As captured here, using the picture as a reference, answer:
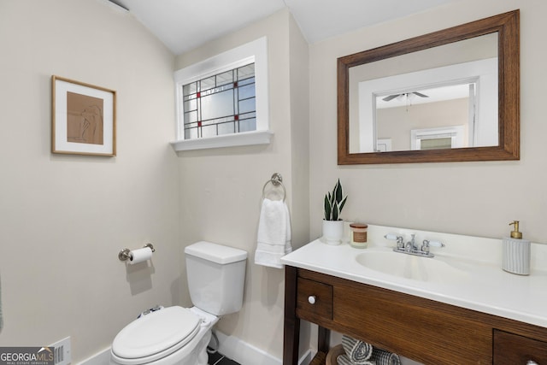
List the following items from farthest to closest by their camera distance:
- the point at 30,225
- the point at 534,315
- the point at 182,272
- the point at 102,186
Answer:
the point at 182,272 > the point at 102,186 > the point at 30,225 > the point at 534,315

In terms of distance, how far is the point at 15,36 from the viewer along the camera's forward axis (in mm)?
1246

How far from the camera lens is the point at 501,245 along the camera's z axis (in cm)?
107

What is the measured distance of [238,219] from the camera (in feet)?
5.44

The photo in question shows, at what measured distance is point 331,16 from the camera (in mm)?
1386

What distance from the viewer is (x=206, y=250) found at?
160cm

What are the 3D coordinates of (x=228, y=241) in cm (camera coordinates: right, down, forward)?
(-30, 40, 171)

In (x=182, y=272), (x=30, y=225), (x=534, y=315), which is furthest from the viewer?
(x=182, y=272)

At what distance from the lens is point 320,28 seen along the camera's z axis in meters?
1.46

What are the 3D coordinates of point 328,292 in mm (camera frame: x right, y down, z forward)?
(228, 456, 1044)

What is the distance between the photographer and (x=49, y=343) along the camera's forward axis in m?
1.36

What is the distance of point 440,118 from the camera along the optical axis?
120 cm

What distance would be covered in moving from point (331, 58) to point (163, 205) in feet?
5.07

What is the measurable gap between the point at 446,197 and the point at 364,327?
72 cm

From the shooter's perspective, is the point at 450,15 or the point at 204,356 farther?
the point at 204,356

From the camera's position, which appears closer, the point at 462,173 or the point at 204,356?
the point at 462,173

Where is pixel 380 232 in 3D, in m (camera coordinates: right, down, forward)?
(0.57, 0.26, 1.34)

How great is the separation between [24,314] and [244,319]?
1.16 meters

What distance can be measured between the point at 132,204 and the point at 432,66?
1.93m

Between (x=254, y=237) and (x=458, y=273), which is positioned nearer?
(x=458, y=273)

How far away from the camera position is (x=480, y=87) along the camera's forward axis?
1121 mm

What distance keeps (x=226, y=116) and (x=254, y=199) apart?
0.63 m

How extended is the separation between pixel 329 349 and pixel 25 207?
182 cm
